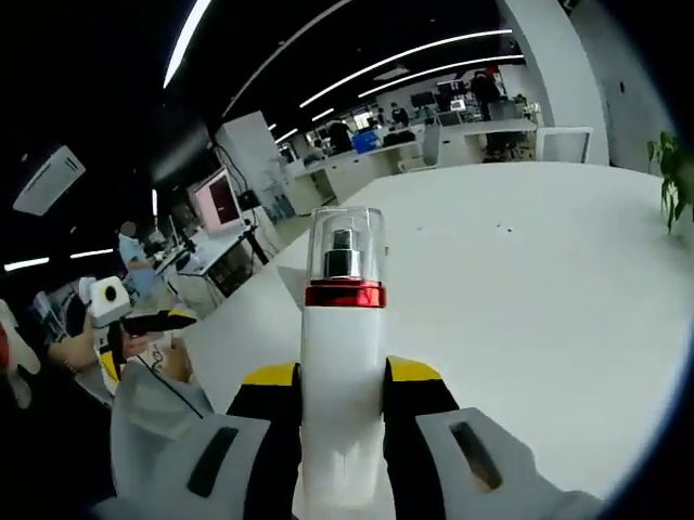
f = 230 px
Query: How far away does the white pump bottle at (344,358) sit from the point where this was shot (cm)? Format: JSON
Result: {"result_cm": 8.7}
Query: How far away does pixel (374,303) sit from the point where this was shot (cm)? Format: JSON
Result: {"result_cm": 9.6}
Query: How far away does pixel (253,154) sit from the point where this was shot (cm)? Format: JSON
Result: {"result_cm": 414.5}
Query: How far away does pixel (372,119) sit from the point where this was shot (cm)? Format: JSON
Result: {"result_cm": 525.1}
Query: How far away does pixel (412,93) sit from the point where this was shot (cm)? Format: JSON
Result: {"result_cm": 462.8}
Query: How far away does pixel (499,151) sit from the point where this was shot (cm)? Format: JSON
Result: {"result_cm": 243.0}
